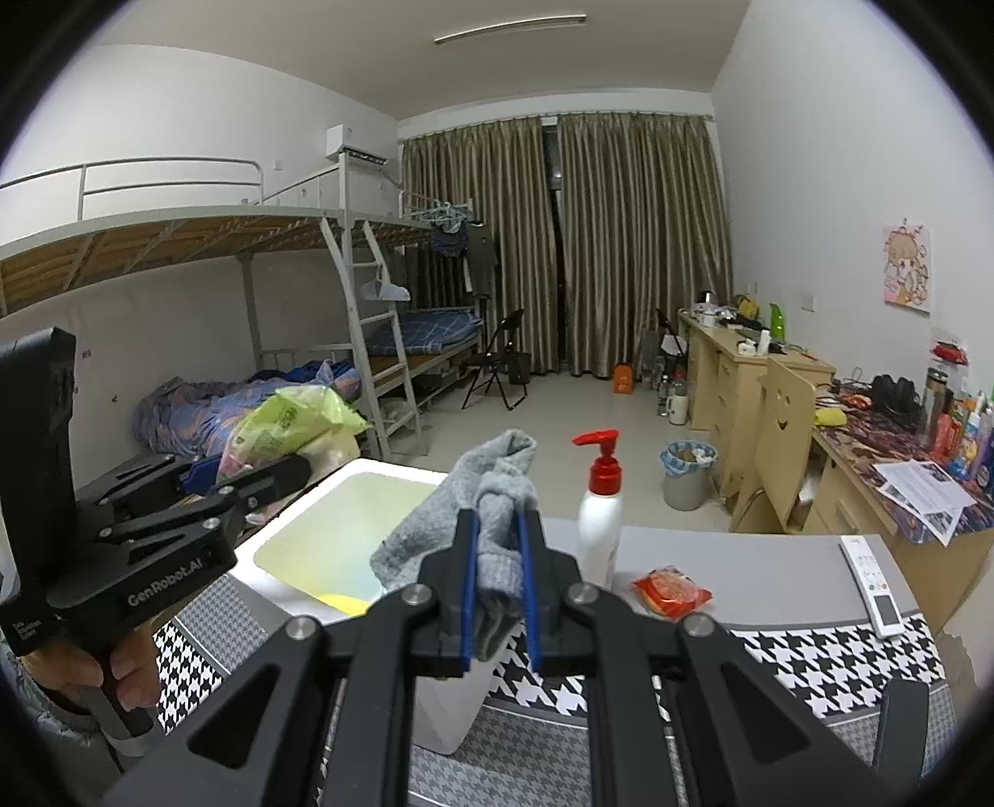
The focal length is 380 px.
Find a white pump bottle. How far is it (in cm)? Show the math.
Position in the image: (600, 516)
Endpoints: (579, 509), (623, 507)
Apparent size = √((623 − 579)² + (509 − 507)²) = 44 px
True size ≈ 3.7 cm
Distance from the camera = focal length × true size / apparent size = 380 × 3.7 / 44 = 32.0 cm
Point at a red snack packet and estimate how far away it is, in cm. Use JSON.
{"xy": [671, 593], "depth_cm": 33.4}
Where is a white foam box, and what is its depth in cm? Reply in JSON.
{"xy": [323, 516], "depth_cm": 29.5}
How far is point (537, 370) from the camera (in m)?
3.905
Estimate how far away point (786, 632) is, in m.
0.268
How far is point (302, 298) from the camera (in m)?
2.618
